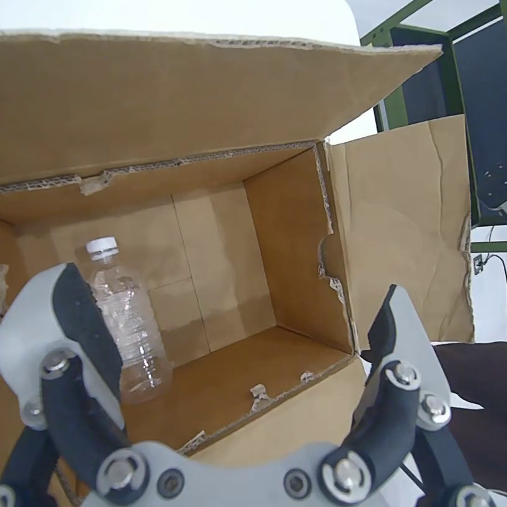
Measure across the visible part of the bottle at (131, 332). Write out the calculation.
Real span ~ 18.6 cm
Opposite edges: (101, 237), (152, 398)
Apparent span = sqrt((152 - 101)**2 + (398 - 237)**2) = 169 px
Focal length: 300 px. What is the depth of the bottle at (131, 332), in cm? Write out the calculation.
Depth = focal length * real span / apparent span = 300 * 18.6 / 169 = 33.0 cm
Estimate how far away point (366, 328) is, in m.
0.330
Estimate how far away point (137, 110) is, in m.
0.144
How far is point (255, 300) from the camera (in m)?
0.447
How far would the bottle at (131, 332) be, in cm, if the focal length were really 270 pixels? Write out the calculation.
Depth = focal length * real span / apparent span = 270 * 18.6 / 169 = 29.7 cm
